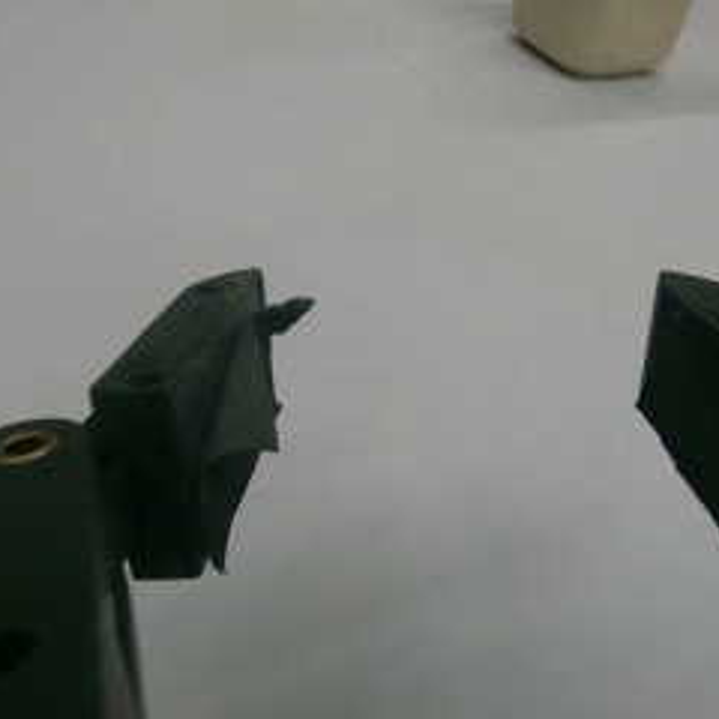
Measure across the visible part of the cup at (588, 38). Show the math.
Actual size ≈ 9.3 cm
Opposite edges: (516, 38), (678, 38)
Apparent size = 678 - 516 = 162 px
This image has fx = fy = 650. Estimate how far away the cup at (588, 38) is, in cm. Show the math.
Depth = focal length · actual size / apparent size = 650 · 9.3 / 162 = 37.3 cm
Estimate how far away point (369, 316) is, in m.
0.205
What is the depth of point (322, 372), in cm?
18.5
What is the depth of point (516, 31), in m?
0.416
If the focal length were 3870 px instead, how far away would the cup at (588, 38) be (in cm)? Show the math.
Depth = focal length · actual size / apparent size = 3870 · 9.3 / 162 = 222.2 cm
